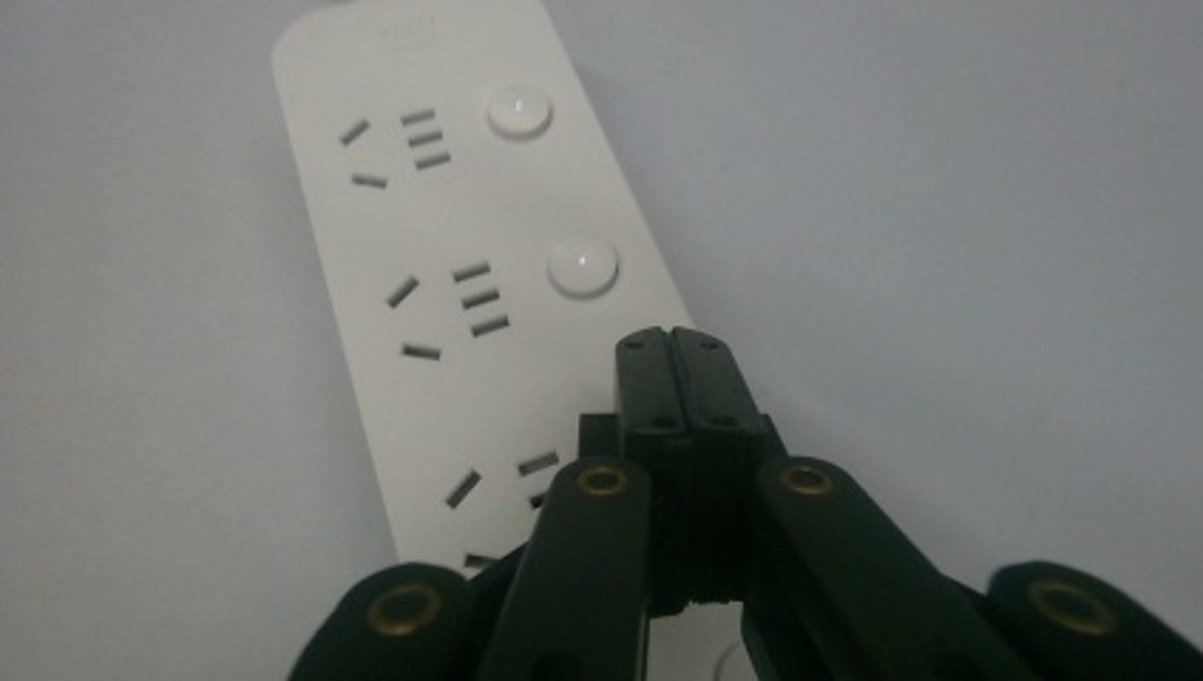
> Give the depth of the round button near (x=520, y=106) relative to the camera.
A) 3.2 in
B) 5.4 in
B
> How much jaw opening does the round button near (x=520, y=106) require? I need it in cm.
1.4 cm
